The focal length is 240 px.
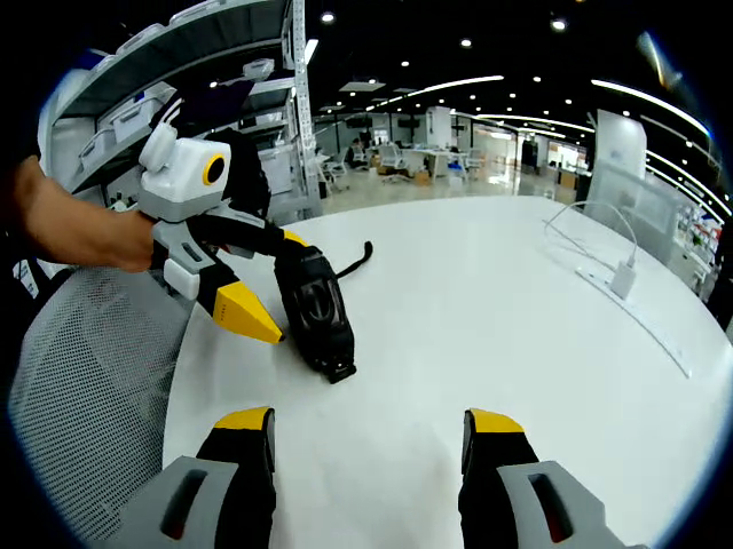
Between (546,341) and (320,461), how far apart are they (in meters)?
0.237

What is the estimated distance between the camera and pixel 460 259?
0.346 meters

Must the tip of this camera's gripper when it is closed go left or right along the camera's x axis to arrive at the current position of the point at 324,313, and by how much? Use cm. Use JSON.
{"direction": "left", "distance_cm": 3.8}

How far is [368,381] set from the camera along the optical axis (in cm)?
18.6

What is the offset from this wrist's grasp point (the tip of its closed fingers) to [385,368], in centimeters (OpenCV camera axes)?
(0.8, 0.4, 7.1)

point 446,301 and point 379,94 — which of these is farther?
point 379,94

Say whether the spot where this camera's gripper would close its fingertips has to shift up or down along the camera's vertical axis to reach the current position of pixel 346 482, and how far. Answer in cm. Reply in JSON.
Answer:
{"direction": "down", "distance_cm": 6.1}

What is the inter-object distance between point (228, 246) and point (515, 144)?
20.578 ft

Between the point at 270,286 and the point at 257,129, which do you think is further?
the point at 257,129

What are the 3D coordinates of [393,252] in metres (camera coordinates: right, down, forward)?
(0.035, -0.059, 0.369)

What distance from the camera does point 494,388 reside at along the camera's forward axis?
0.553 ft

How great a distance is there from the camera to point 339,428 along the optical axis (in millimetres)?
153

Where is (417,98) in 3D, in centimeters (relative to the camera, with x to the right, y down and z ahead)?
(107.0, -438.4, 418.9)

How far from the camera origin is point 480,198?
677 mm

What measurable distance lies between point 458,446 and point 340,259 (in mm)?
292

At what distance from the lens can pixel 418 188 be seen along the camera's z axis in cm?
367.8

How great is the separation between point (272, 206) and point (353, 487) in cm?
104.9

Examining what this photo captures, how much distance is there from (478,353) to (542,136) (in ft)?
20.743

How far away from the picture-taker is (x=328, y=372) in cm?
18.6

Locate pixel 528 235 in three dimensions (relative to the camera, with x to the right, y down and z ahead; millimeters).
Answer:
(339, -120, 432)

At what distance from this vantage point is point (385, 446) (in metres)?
0.140

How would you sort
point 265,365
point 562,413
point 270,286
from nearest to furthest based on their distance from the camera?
point 562,413
point 265,365
point 270,286

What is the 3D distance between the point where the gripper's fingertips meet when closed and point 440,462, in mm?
67

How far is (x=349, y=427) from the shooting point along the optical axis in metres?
0.154

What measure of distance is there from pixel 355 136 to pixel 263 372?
5.674 m

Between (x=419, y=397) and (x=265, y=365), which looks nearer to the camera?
(x=419, y=397)

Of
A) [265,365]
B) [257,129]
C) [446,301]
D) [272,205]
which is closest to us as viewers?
[265,365]
